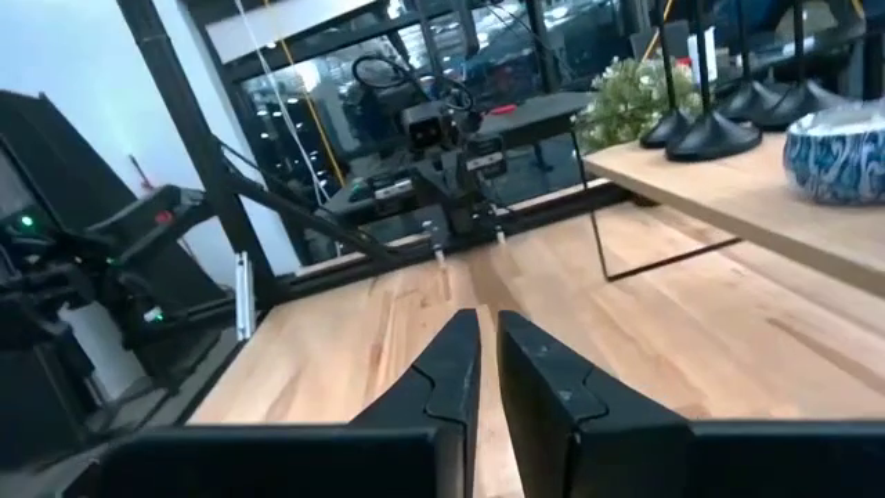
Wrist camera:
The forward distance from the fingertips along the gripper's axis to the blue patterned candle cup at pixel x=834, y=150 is 10.7 cm.
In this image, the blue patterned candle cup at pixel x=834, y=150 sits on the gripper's right.
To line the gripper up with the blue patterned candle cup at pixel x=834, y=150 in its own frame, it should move 16.2 cm to the right and 2.8 cm up.
